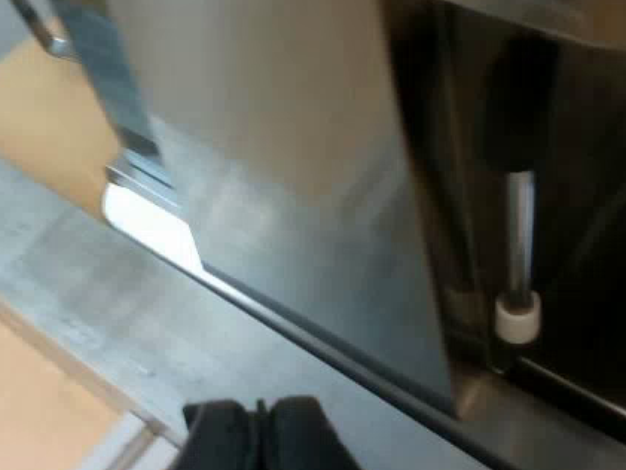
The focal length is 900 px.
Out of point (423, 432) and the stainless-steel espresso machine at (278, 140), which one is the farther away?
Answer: point (423, 432)
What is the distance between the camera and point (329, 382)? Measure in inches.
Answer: 12.0
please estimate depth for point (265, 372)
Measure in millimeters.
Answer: 310
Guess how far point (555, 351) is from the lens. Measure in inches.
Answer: 11.5
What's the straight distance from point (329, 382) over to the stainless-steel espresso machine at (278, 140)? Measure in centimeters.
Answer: 10.2
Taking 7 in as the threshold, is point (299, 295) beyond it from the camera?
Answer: Yes.
